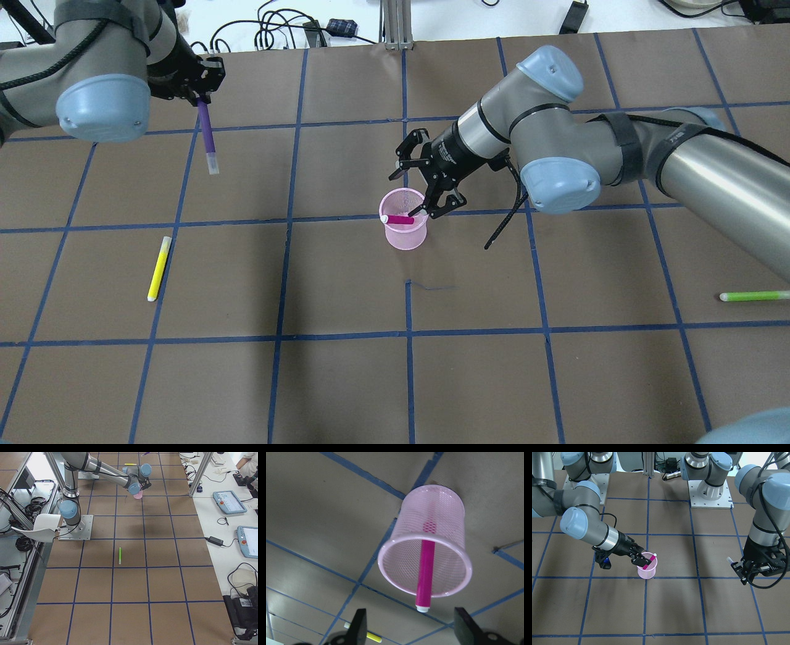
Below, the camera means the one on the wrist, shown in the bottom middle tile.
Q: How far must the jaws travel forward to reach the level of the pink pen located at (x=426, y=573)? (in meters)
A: Approximately 0.028 meters.
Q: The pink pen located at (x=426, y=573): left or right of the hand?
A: Right.
